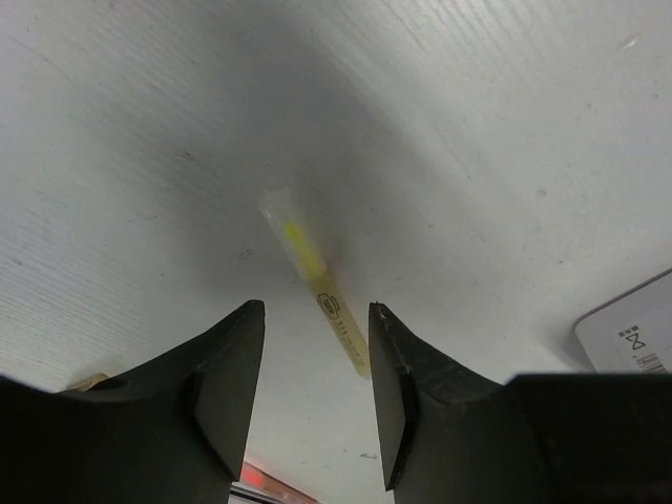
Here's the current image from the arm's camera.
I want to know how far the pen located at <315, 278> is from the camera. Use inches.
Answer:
It's 7.0 inches away.
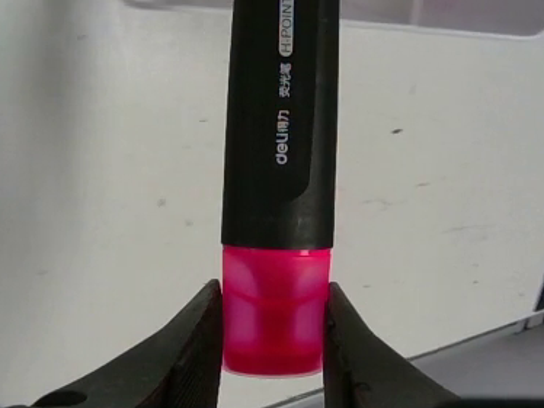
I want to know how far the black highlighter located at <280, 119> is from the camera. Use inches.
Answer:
It's 5.4 inches away.
